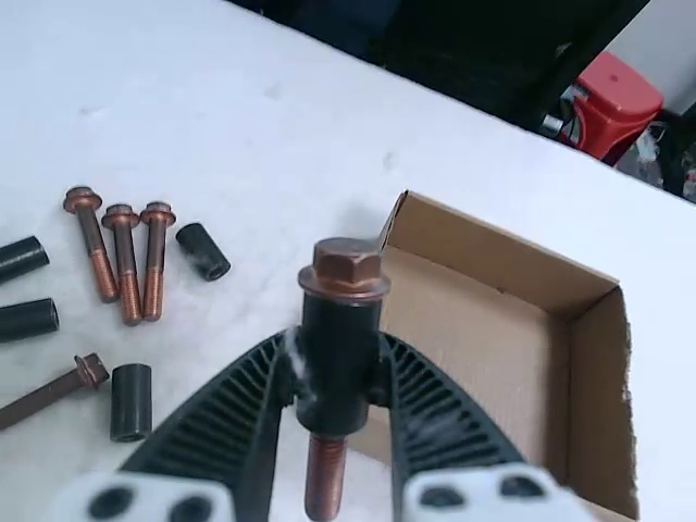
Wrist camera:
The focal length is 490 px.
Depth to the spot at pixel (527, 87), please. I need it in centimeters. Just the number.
84
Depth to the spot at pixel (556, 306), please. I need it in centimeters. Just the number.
38
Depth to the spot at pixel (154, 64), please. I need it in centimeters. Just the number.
41
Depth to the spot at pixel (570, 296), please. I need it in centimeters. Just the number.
37
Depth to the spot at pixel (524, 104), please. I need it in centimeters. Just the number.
86
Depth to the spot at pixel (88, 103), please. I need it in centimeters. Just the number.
36
